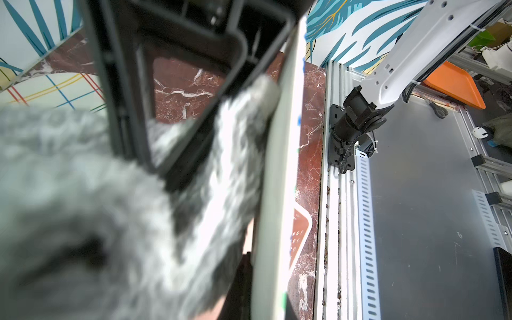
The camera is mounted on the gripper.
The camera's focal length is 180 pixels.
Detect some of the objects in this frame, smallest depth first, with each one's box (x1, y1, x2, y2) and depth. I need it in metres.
- orange tray: [289, 202, 313, 273]; 0.318 m
- orange tray: [424, 62, 486, 109]; 0.742 m

